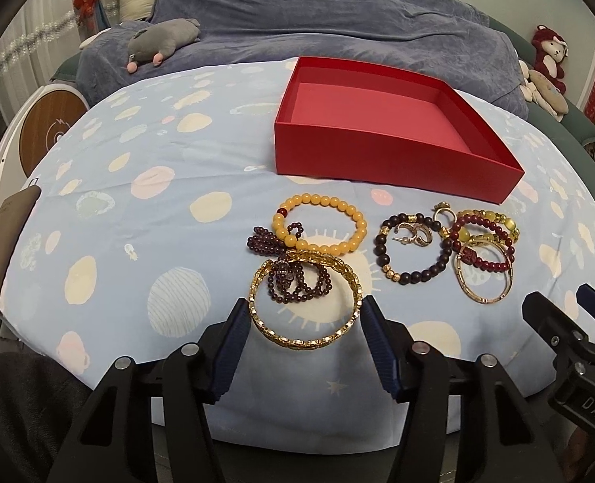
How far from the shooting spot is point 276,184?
19.6 cm

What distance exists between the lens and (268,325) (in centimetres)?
13.4

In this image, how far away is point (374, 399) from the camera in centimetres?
10.8

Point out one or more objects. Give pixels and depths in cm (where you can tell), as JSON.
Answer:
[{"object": "gold chain bangle", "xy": [306, 344]}, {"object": "empty red box", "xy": [387, 155], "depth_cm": 17.2}, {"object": "red bead bracelet", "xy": [486, 246]}, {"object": "thin gold bangle", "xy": [484, 282]}, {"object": "spotted blue sheet", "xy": [145, 202], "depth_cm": 18.6}, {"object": "amber bead bracelet", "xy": [321, 228]}]

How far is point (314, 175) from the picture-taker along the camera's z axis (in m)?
0.202

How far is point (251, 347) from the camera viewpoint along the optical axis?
126 millimetres

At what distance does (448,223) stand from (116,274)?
271mm

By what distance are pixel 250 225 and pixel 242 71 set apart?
38.7 centimetres

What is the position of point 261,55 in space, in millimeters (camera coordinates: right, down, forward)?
(-140, -691, 707)

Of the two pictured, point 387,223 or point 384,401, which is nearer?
point 384,401

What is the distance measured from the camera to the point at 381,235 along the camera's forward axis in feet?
0.537

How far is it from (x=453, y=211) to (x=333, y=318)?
148 mm

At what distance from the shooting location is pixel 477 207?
0.623ft

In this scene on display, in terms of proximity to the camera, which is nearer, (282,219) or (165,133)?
(282,219)

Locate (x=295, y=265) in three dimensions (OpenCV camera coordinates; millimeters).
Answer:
(-1, 15, 150)

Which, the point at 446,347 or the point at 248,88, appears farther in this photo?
the point at 248,88

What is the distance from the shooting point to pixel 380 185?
0.655ft

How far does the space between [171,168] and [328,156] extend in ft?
0.501
